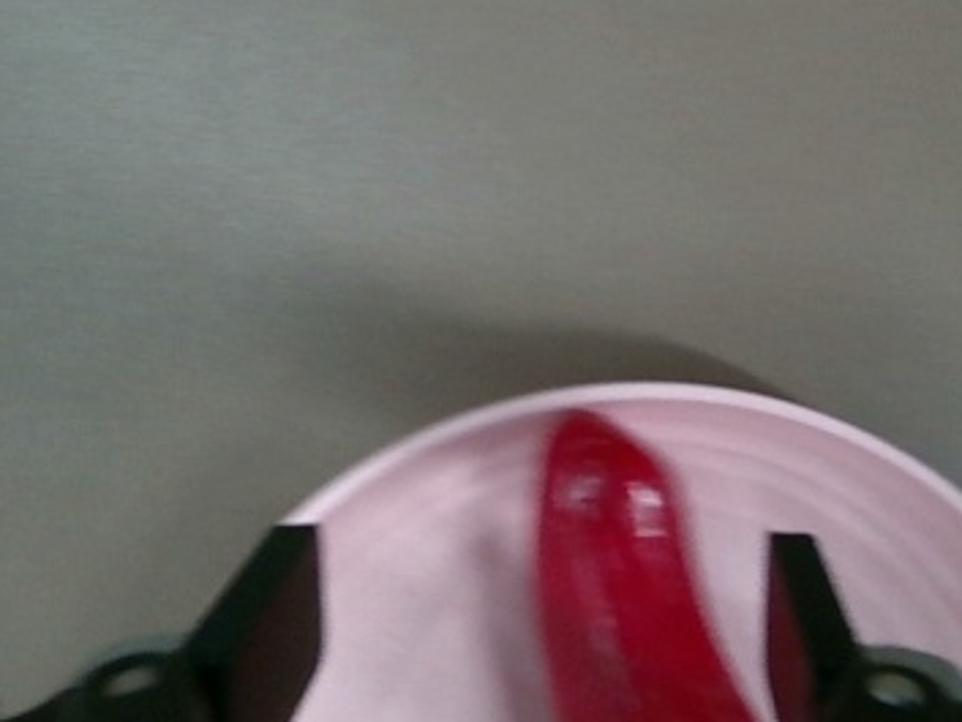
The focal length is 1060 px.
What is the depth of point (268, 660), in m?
0.135
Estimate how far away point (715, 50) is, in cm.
23.5
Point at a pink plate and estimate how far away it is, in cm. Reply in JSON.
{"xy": [955, 557], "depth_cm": 21.2}
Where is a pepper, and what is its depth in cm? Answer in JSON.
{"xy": [641, 628], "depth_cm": 19.1}
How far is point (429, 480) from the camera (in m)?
0.209
